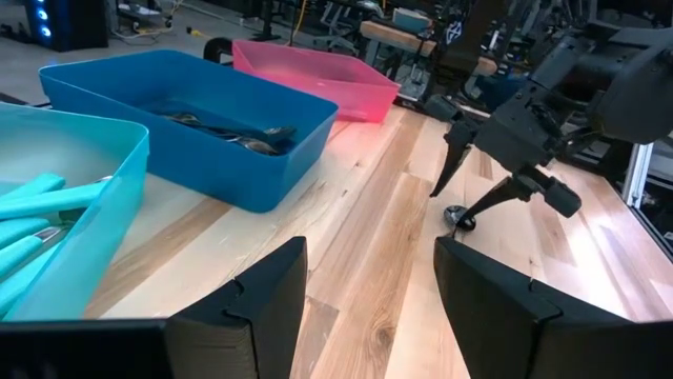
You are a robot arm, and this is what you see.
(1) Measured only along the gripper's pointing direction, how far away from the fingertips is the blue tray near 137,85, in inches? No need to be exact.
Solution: 14 inches
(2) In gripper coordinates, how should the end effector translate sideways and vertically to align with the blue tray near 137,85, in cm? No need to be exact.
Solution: 27 centimetres to the left and 4 centimetres up
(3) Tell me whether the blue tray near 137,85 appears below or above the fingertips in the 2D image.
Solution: above
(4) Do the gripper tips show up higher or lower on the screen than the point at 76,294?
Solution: higher
